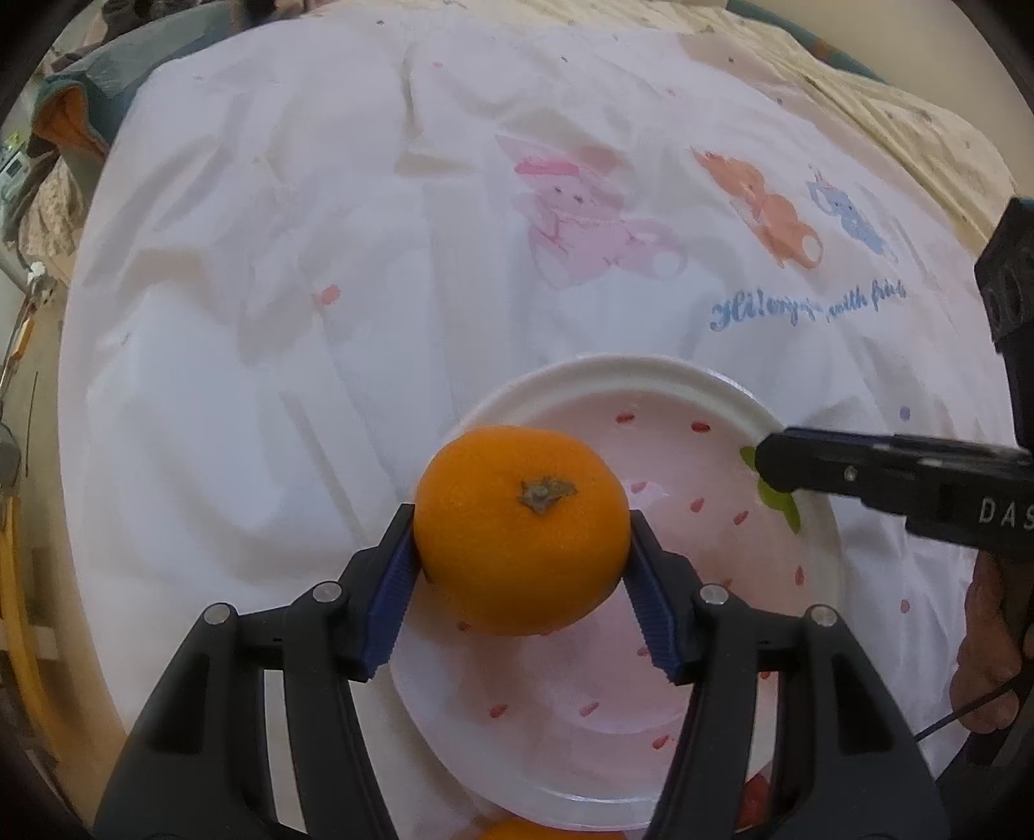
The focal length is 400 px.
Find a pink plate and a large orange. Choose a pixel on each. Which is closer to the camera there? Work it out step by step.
Pink plate: at (561, 727), depth ≈ 11.8 cm
Large orange: at (522, 526), depth ≈ 8.4 cm
Depths: 8.4 < 11.8
Closer to the camera: large orange
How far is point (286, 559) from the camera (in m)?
0.125
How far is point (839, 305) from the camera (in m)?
0.223
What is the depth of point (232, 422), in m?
0.140
